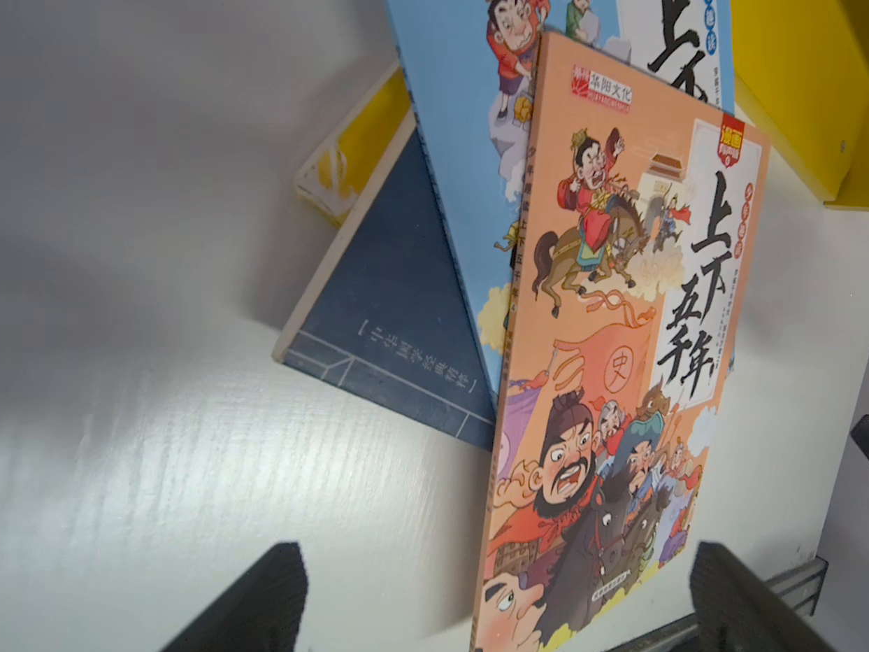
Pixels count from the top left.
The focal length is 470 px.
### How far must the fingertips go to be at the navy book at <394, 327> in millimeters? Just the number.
73

